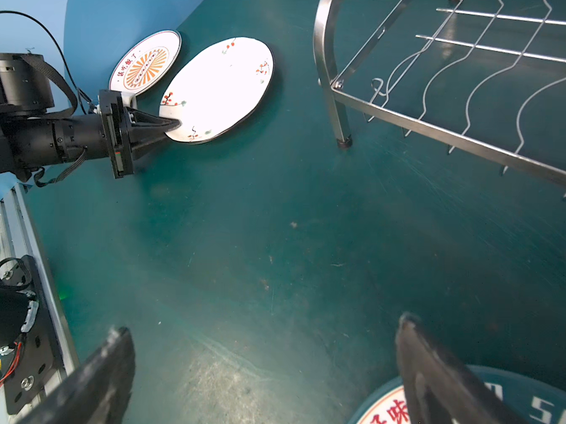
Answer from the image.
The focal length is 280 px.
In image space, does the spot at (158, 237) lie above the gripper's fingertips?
Yes.

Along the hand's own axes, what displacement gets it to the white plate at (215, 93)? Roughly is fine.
3 in to the left; 0 in up; 15 in forward.

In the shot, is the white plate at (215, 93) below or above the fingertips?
Above.

